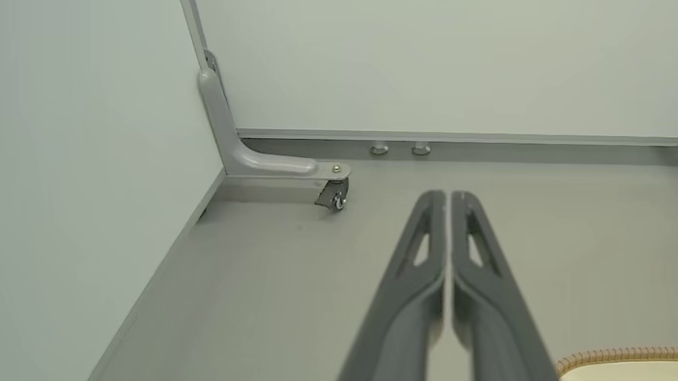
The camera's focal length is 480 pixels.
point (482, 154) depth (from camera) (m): 0.943
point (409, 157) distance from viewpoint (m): 0.973
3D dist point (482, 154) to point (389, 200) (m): 0.232
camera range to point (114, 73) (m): 0.577
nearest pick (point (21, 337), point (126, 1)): point (21, 337)
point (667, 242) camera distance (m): 0.702
